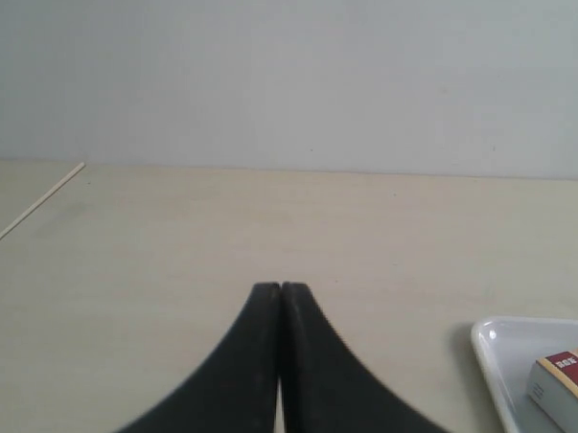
Query: Need depth of the surface at (x=340, y=128) from the camera. (Unit: cm)
Result: 66
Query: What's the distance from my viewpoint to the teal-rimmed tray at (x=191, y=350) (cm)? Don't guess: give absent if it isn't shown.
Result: absent
Query: i need the depth for the box at (x=562, y=384)
(Unit: cm)
Don't guess: give absent if it isn't shown.
Result: 32
Query: Distance of the tray at (x=497, y=341) relative to the surface at (x=541, y=298) (cm)? Don't guess: give absent if it isn't shown.
Result: 8
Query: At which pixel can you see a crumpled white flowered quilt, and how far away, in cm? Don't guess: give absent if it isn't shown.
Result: absent
